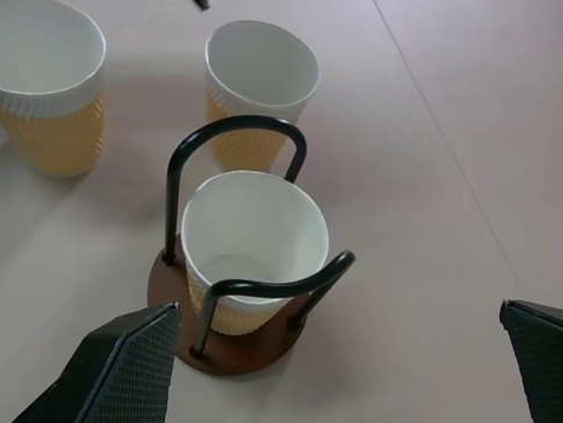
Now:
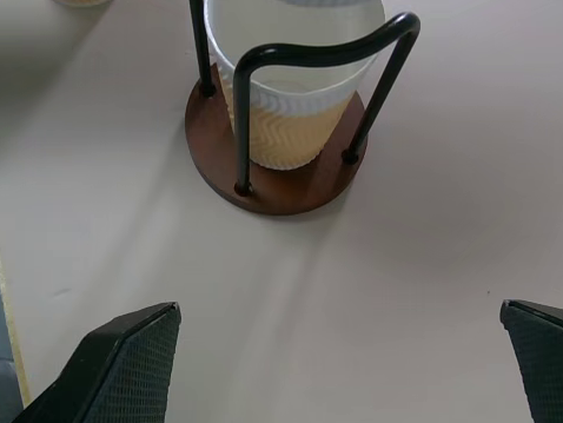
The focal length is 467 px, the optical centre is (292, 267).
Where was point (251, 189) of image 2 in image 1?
[205, 352]
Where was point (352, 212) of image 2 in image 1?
[294, 372]
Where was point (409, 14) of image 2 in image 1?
[347, 254]
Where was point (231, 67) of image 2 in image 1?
[201, 275]
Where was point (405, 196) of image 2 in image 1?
[340, 356]
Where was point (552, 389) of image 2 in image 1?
on the gripper
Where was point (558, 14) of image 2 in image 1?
[461, 201]
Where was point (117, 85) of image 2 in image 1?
[86, 247]
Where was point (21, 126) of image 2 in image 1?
out of view
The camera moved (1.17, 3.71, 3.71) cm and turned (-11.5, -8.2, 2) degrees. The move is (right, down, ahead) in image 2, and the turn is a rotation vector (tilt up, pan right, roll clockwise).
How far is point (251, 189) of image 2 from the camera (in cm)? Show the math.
In image 1: (205, 352)
Lens distortion: small
Without the rotation = (205, 352) rotated by (11.5, 8.2, -2) degrees = (275, 258)
Shift in y = 258 − 189 = 69 px
Pixels from centre = 258 − 267 = -9 px
Depth = (focal length × move down − pixels from centre × move ahead) ÷ shift = (467 × 3.71 − (-9) × 3.71) ÷ 69 = (1732.57 − (-33.39)) ÷ 69 = 1765.96 ÷ 69 = 25.6 cm
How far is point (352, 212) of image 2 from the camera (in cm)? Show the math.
In image 1: (294, 372)
Lens distortion: small
Without the rotation = (294, 372) rotated by (11.5, 8.2, -2) degrees = (363, 276)
Shift in y = 276 − 212 = 64 px
Pixels from centre = 276 − 267 = 9 px
Depth = (focal length × move down − pixels from centre × move ahead) ÷ shift = (467 × 3.71 − 9 × 3.71) ÷ 64 = (1732.57 − 33.39) ÷ 64 = 1699.18 ÷ 64 = 26.5 cm
